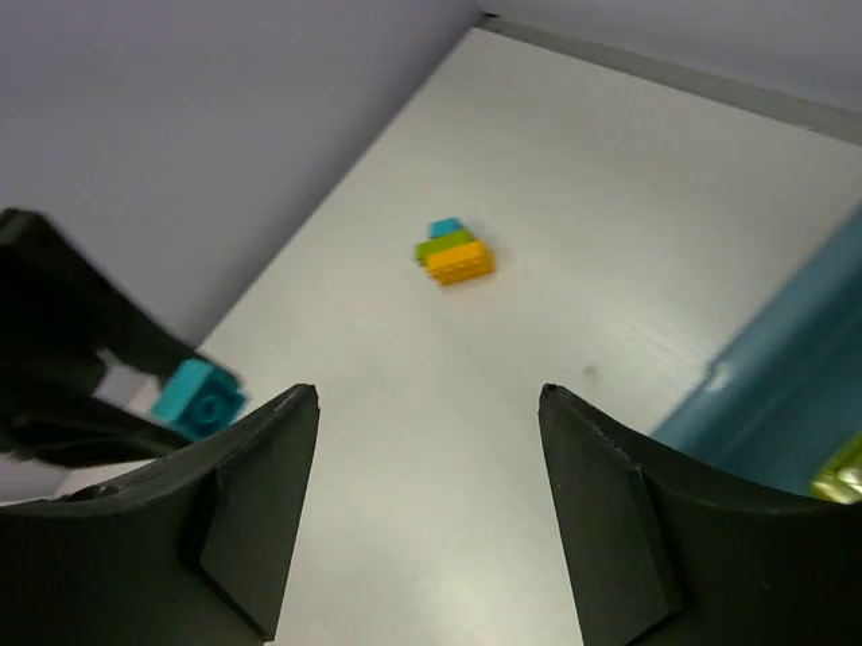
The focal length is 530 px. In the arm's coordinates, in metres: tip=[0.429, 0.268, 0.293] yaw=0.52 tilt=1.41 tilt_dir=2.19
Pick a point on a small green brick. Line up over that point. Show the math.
Small green brick: pixel (455, 238)
Where the gripper would land: (654, 531)
Gap right in the picture ≈ -0.130 m
Gap up in the picture ≈ 0.286 m
Picture right, in the arm's axes = (cos(yaw), sin(yaw)) = (cos(0.52), sin(0.52)) = (0.868, 0.497)
Picture up, in the arm's axes = (-sin(yaw), cos(yaw)) = (-0.497, 0.868)
Move = gap right · picture right + gap up · picture up = -0.130 · (0.868, 0.497) + 0.286 · (-0.497, 0.868) = (-0.255, 0.184) m
Target = tip + move = (0.429, 0.268) + (-0.255, 0.184) = (0.174, 0.452) m
Length of the move = √((-0.255)² + 0.184²) = 0.314 m
Lined up already (within 0.02 m)? 0.314 ≥ 0.02, so no
